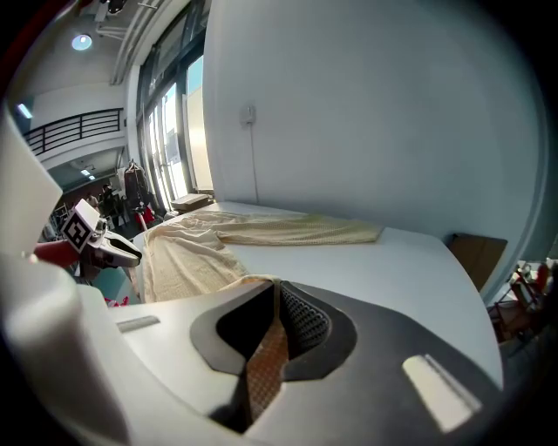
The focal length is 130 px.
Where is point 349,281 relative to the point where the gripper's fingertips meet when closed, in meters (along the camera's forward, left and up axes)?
(0.121, -0.145, -0.071)

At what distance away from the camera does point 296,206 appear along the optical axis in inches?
26.39

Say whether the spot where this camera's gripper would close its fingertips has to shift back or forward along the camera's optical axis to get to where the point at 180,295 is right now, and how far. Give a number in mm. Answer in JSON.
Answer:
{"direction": "forward", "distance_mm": 98}

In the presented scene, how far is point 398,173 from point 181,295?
77.9 centimetres

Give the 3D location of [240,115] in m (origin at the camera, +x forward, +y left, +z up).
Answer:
(0.599, 0.212, 0.567)

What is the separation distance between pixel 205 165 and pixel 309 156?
1.317 metres

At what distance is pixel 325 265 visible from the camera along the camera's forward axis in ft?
0.921

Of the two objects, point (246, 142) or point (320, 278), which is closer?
point (320, 278)

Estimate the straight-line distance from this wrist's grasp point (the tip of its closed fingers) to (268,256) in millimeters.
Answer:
226

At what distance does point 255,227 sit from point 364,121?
23.55 inches

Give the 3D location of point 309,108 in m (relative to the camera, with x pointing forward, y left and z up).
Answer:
(0.467, -0.131, 0.480)

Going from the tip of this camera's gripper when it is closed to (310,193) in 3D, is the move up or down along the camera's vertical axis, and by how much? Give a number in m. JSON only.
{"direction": "up", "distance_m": 0.173}

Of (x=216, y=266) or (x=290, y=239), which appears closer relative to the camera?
(x=216, y=266)

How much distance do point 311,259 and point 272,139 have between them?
58.4cm

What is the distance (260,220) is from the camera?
0.509m

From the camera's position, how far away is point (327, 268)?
27.0 centimetres

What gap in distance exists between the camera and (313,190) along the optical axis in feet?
1.970

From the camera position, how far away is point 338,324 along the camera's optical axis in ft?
0.158

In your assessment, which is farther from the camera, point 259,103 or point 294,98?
point 259,103

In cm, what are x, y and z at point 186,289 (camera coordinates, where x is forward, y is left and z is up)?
(22.0, 19.1, -14.7)

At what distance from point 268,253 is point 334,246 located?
0.178 m

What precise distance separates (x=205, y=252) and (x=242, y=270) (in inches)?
5.50

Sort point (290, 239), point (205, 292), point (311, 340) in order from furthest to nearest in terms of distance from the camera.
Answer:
point (290, 239), point (205, 292), point (311, 340)

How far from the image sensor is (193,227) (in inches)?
19.19

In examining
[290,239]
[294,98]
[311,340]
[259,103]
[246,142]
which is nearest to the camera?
[311,340]

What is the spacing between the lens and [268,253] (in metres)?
0.338

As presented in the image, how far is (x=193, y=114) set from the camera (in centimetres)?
115.9
